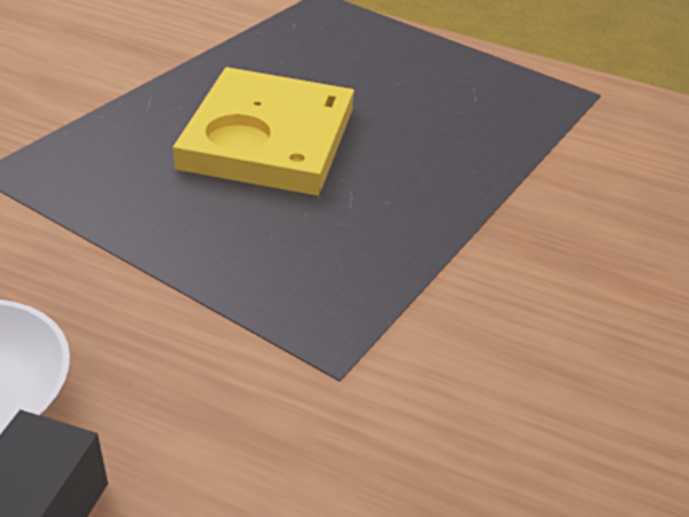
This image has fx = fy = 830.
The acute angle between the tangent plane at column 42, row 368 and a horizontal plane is 37 degrees.
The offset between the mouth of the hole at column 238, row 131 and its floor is 0.9 cm.
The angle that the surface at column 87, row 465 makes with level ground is 90 degrees.
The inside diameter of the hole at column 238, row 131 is 4.3 cm.
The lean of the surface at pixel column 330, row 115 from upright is 90 degrees.
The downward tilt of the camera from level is 41 degrees.
